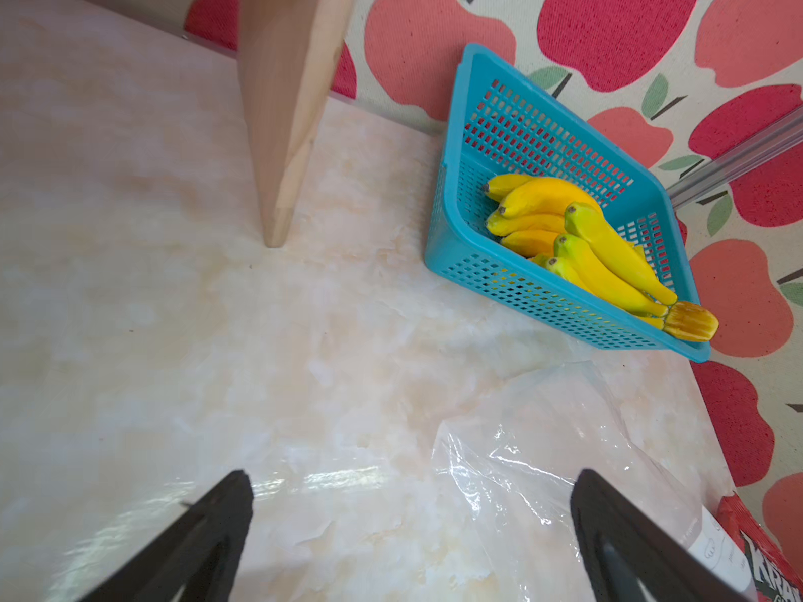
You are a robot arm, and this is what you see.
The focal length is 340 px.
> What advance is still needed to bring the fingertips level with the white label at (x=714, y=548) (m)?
0.084 metres forward.
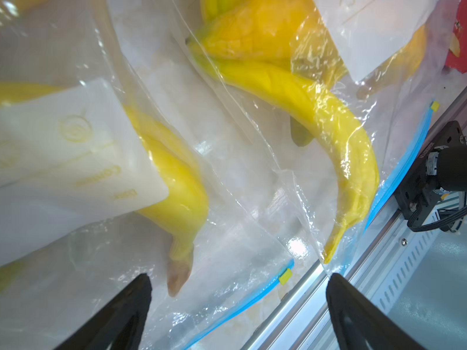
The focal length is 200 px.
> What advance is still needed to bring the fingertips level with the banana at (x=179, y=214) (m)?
0.020 metres forward.
